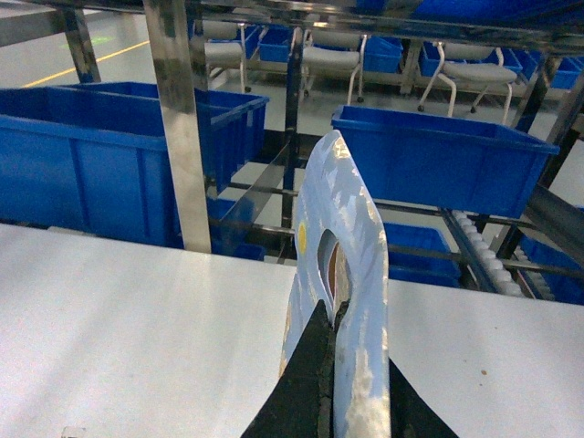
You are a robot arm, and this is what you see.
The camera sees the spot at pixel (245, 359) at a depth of 35.4 centimetres.
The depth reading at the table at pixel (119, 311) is 39.2 centimetres.
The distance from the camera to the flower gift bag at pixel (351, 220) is 9.0 centimetres.
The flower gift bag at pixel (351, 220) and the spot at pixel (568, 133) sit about 112.3 centimetres from each other.
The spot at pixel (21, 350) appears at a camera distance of 35.0 centimetres.
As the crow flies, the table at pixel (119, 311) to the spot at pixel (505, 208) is 80.5 centimetres.
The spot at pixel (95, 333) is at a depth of 37.0 centimetres.
